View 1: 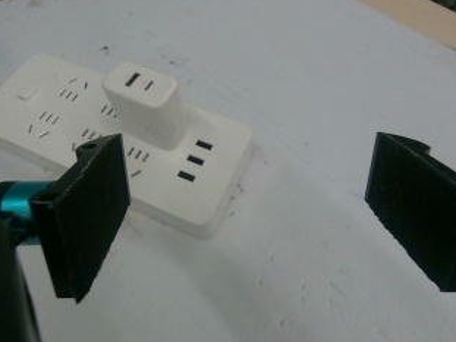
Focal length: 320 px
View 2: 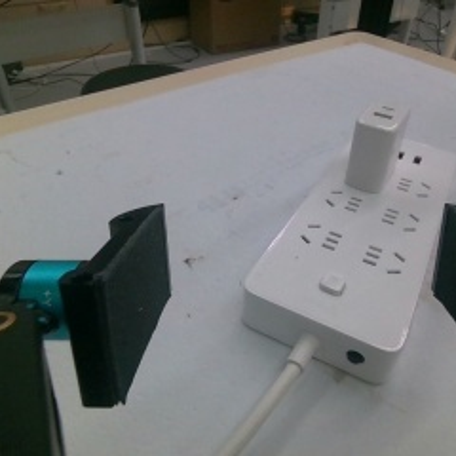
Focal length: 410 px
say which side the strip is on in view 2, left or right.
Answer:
right
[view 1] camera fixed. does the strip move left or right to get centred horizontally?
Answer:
right
